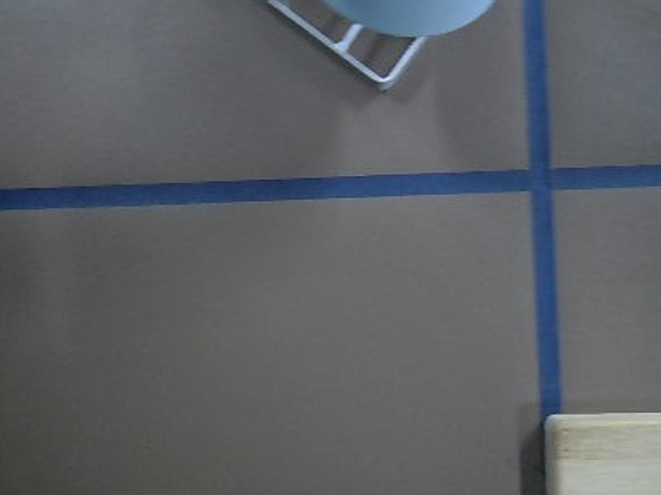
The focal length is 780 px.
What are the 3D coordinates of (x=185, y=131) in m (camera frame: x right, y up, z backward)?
(-0.067, 0.053, -0.361)

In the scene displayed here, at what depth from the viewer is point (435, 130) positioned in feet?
1.177

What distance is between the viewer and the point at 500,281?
35.2 cm

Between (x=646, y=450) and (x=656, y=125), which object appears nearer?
(x=646, y=450)

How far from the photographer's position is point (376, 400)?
13.75 inches

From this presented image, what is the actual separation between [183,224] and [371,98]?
0.103m

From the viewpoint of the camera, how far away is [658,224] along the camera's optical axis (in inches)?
13.89

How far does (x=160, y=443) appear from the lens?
1.147 ft

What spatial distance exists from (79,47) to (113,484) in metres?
0.201

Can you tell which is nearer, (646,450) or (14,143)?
(646,450)

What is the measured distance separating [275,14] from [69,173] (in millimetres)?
120

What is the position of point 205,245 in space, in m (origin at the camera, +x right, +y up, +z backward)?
(-0.057, 0.001, -0.357)

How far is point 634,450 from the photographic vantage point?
1.087 feet

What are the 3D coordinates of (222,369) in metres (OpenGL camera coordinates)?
(-0.049, -0.056, -0.352)

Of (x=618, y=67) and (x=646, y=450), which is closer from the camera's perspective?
(x=646, y=450)

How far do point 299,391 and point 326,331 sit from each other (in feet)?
0.098

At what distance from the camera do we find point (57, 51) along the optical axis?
1.199 feet

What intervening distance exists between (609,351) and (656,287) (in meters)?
0.036

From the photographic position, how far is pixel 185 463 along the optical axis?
0.349 metres

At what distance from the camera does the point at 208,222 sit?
35.8 cm

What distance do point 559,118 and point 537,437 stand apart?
0.144 metres
